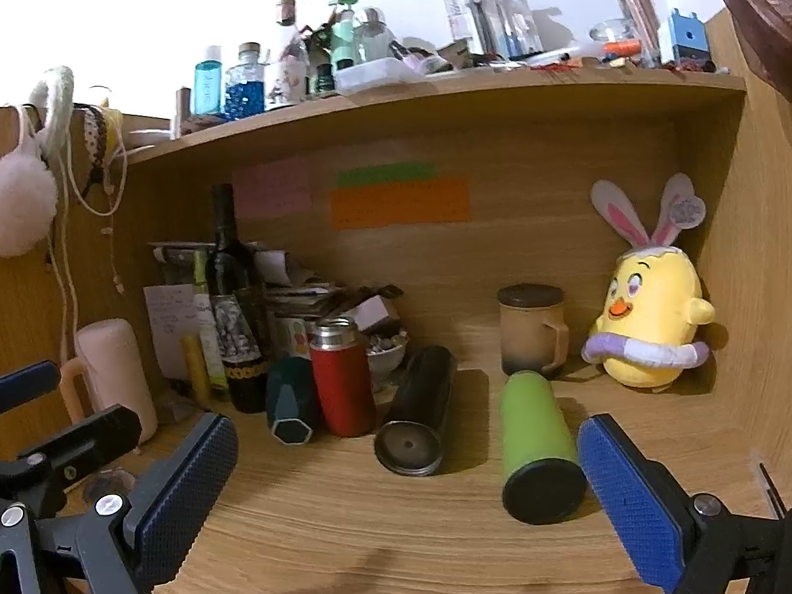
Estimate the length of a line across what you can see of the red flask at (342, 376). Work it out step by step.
True size ≈ 5.9 cm
Edge pixels: (315, 381), (369, 373)
Apparent size = √((369 − 315)² + (381 − 373)²) = 55 px
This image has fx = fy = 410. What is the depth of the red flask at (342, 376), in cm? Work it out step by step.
Depth = focal length × true size / apparent size = 410 × 5.9 / 55 = 44.0 cm
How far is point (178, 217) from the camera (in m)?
0.586
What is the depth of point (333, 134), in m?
0.470
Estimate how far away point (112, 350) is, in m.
0.373
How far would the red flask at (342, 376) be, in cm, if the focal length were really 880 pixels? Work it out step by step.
Depth = focal length × true size / apparent size = 880 × 5.9 / 55 = 94.4 cm
